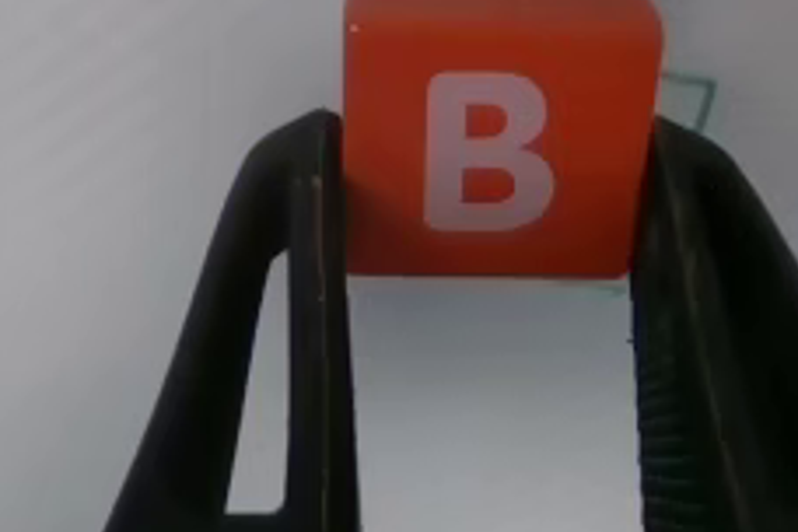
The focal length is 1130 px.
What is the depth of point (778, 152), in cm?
15.7
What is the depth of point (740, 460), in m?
0.081
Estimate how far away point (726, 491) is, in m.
0.080
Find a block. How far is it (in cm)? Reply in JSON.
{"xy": [498, 92], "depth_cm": 10.9}
